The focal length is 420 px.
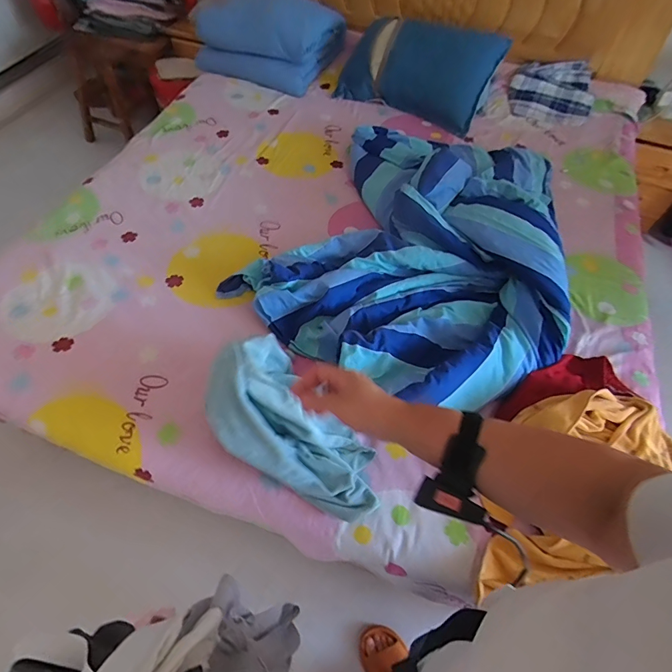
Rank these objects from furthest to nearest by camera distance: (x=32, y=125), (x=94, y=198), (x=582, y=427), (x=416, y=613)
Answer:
(x=32, y=125) > (x=94, y=198) > (x=416, y=613) > (x=582, y=427)

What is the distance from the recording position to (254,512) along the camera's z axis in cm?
84.2

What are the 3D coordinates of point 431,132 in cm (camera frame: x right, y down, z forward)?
(39.0, -83.0, 170.1)

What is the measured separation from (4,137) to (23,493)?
5.823 ft

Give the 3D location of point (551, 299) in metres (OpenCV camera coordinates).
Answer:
(0.528, -0.091, 1.021)

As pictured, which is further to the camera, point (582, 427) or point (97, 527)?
point (97, 527)

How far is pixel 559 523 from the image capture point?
1.215 feet

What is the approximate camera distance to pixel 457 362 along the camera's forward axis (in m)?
0.897

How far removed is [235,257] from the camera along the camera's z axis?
120.6cm

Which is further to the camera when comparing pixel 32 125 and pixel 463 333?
pixel 32 125

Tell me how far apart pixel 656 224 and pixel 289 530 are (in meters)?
2.164

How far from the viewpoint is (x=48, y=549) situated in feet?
4.656

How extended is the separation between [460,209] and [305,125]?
35.22 inches

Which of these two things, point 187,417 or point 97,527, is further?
point 97,527

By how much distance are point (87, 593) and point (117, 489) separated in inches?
12.93

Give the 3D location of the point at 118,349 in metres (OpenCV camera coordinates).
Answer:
(-0.533, 0.032, 1.021)

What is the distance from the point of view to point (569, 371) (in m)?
1.026

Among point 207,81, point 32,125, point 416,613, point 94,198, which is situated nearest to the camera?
point 416,613

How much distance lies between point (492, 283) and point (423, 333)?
289mm

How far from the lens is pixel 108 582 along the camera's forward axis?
1422mm

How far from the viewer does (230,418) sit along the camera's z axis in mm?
782

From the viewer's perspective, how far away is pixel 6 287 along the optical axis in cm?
110.7

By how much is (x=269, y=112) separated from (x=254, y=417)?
4.624ft
